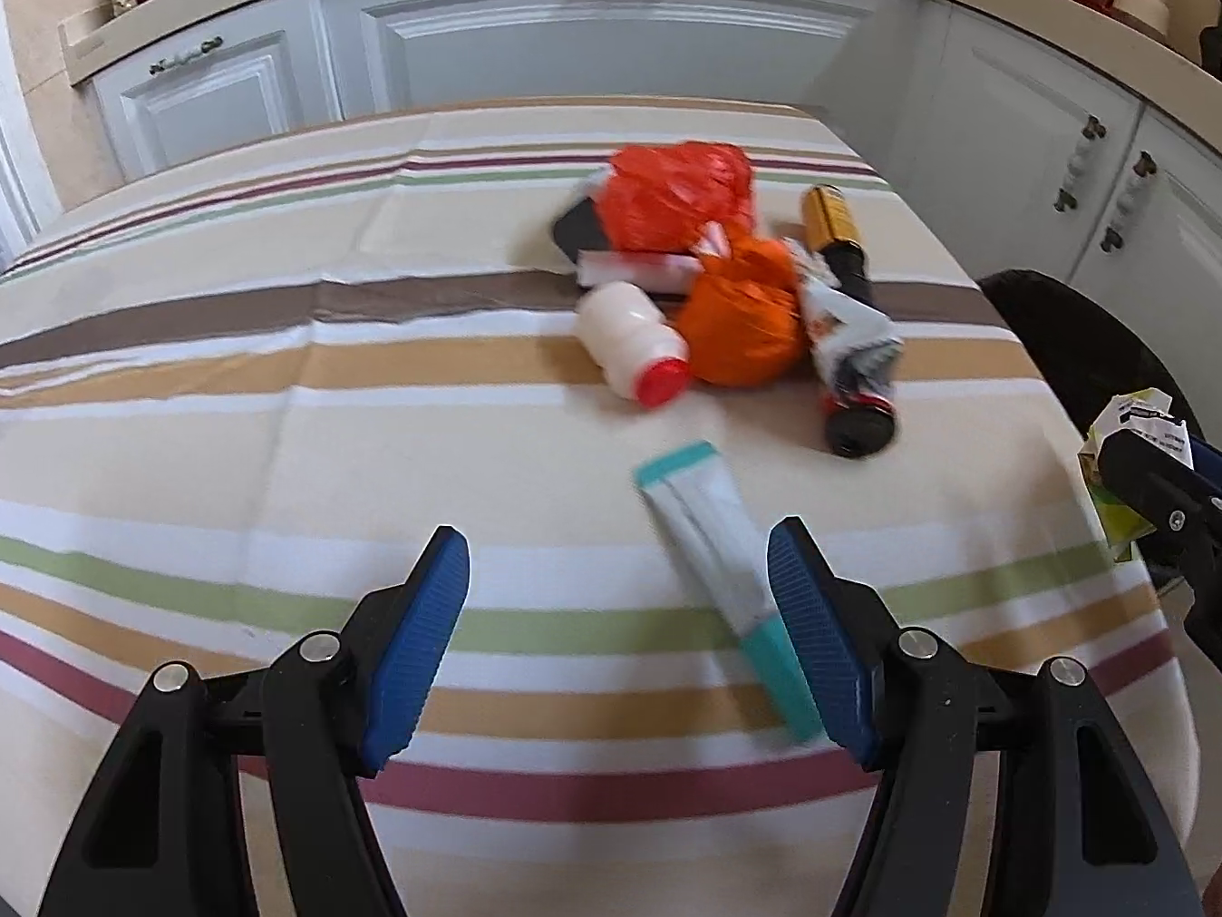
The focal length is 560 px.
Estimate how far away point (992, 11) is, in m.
0.434
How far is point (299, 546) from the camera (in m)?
0.136
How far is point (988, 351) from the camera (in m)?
0.197
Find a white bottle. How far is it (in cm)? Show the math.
Position in the image: (621, 328)
Edges: (589, 293), (674, 396)
Span in pixels = √((674 - 589)² + (396 - 293)²) = 134 px
Real span ≈ 4.3 cm
Distance = focal length · real span / span in pixels = 560 · 4.3 / 134 = 18.0 cm
